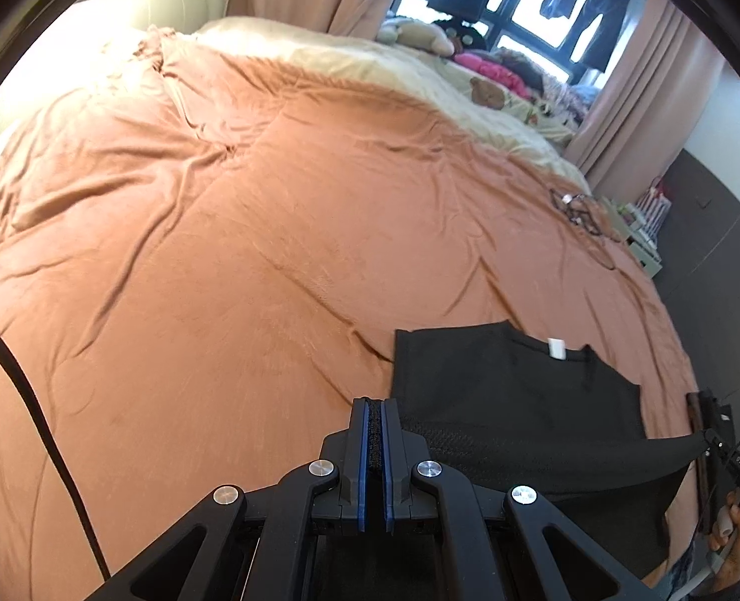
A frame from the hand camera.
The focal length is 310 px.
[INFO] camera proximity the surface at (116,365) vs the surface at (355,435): surface at (355,435)
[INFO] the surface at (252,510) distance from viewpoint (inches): 2
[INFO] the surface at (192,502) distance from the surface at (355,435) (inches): 6
